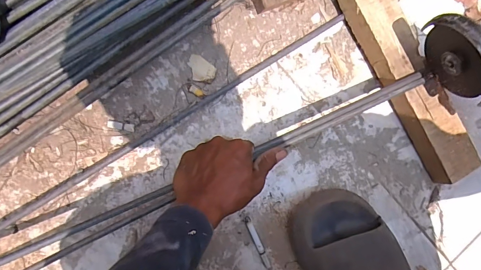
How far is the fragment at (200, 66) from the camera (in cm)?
44.8
